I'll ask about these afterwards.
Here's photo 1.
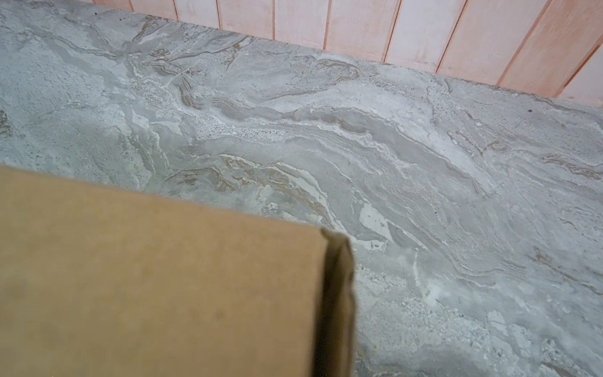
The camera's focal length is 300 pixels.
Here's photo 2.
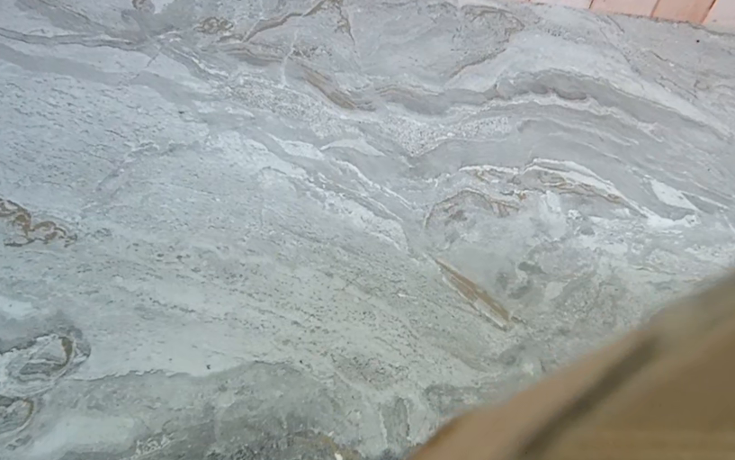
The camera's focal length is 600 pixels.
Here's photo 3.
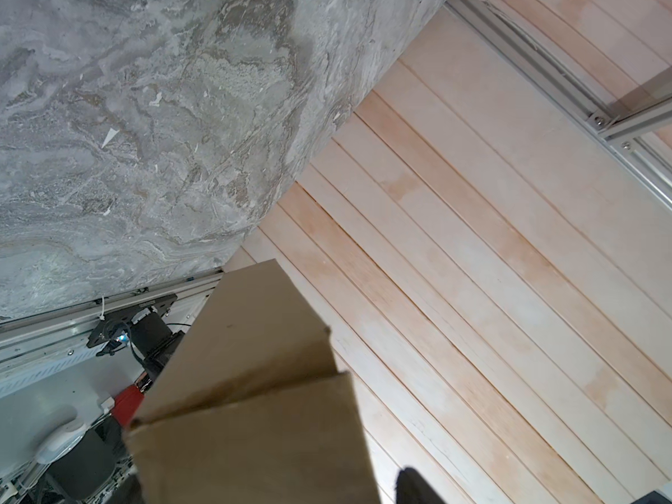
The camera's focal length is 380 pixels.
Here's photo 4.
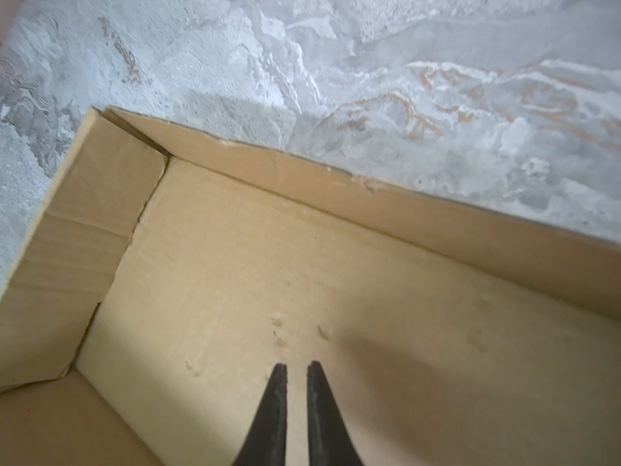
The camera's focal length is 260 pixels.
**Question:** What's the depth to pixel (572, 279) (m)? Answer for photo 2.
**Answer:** About 0.338 meters.

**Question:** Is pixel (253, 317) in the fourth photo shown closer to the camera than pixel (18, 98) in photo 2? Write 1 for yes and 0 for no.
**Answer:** 1

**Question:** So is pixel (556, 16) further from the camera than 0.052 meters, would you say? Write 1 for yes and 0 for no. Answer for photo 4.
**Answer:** 1

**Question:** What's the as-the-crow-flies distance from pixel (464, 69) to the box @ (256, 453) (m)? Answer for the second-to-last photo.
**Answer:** About 0.882 meters.

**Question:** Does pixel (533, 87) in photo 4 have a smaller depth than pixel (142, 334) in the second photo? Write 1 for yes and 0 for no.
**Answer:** 1

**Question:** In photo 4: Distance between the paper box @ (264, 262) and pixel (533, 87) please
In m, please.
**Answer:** About 0.148 meters.

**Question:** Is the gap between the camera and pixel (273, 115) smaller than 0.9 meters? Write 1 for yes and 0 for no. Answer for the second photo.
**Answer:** 1

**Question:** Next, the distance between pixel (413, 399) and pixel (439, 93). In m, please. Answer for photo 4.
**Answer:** About 0.133 meters.

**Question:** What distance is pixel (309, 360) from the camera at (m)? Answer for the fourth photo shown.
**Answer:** About 0.127 meters.

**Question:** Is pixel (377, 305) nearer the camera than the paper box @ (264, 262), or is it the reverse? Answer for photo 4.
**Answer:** Pixel (377, 305).

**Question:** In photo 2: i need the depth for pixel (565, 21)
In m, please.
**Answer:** About 0.523 meters.

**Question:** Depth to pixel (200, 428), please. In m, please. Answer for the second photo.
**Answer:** About 0.248 meters.

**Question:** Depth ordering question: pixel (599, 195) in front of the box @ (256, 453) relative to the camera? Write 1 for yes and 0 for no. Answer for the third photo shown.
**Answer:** 0

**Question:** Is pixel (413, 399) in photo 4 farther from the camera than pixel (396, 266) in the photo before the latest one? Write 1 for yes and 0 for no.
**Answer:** 0

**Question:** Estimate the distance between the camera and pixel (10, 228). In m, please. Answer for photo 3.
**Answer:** About 0.263 meters.

